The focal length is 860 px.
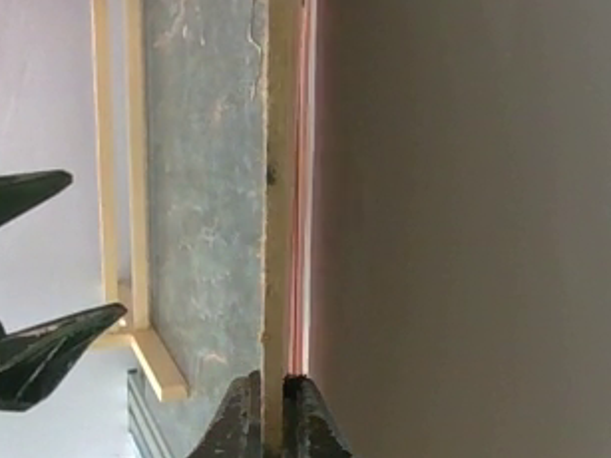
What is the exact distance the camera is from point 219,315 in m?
0.60

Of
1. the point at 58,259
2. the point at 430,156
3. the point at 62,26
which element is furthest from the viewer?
the point at 58,259

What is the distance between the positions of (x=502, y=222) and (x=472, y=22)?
6.7cm

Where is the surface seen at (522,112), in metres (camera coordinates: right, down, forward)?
(0.066, -0.035, 0.269)

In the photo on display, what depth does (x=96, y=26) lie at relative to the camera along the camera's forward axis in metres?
0.74

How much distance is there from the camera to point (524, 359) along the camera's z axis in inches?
10.84

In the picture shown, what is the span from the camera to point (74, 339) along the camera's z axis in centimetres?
46.8

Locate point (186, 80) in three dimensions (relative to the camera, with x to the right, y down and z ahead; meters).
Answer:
(-0.088, -0.108, 0.641)

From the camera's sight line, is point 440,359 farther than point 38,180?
No

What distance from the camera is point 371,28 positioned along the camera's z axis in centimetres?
36.0

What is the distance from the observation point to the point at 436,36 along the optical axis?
31.3 cm

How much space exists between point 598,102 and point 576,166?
0.064 ft

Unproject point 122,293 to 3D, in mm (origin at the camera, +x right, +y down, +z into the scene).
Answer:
(-176, 63, 818)

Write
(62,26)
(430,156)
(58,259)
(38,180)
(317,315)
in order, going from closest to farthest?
(430,156)
(317,315)
(38,180)
(62,26)
(58,259)

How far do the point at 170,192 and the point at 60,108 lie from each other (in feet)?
0.73

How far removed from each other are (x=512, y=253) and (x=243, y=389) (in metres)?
0.17

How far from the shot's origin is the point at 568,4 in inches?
9.76

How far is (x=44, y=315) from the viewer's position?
91.8 cm

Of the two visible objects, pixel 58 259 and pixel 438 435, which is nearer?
pixel 438 435

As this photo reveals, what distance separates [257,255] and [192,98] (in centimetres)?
16.8

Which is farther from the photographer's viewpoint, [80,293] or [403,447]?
[80,293]

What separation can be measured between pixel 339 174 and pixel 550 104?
15.1cm

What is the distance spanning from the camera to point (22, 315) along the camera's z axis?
35.78 inches
